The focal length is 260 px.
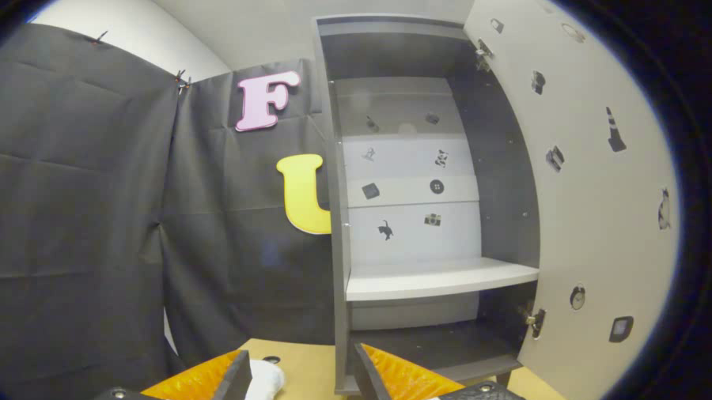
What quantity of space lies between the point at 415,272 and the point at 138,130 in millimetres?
1238

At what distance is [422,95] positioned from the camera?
2.491ft

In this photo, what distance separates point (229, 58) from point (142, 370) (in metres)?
3.430

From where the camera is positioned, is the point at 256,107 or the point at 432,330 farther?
the point at 256,107

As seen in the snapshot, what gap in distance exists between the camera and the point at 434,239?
2.205 ft

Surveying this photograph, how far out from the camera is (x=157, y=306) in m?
0.687

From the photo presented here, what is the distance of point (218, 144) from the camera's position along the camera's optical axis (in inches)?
37.92

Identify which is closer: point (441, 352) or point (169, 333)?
point (441, 352)

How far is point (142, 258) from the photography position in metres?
0.693

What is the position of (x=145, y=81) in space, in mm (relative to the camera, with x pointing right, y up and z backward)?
(-990, 742, -787)

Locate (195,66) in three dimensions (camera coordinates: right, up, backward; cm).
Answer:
(-143.8, 157.2, -175.3)

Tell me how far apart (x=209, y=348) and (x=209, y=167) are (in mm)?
937

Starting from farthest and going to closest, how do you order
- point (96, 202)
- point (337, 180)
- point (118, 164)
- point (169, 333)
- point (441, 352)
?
point (169, 333) > point (118, 164) > point (96, 202) > point (441, 352) > point (337, 180)

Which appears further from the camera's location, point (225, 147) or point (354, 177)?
point (225, 147)

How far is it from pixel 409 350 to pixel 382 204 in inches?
17.28

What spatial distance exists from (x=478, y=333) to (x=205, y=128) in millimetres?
1374

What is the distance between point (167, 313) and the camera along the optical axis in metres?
0.766

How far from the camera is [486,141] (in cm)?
59.4

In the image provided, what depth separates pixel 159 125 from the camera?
0.899m

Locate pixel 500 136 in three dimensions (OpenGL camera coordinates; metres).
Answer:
(0.351, 0.175, -0.510)

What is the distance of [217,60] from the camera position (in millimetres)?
2188

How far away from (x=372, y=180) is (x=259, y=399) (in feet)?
2.265

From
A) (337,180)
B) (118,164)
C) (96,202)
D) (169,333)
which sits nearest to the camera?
(337,180)
